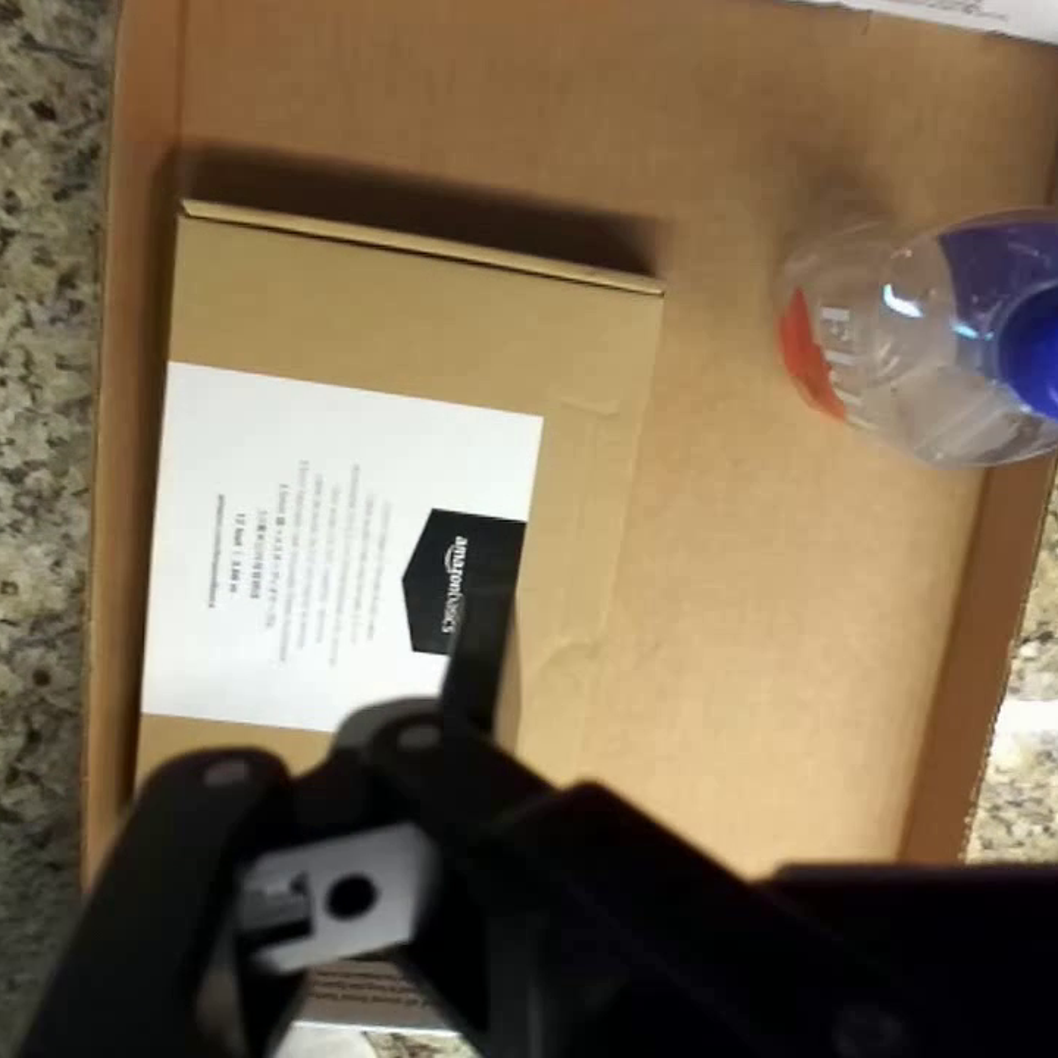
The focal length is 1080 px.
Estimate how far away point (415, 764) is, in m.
0.111
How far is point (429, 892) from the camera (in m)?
0.117
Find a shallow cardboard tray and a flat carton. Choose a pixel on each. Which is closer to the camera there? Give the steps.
Shallow cardboard tray: at (776, 691), depth ~ 43.7 cm
Flat carton: at (375, 513), depth ~ 38.0 cm
Compare the depths: 38.0 < 43.7
Answer: flat carton
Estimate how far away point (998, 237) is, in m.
0.271
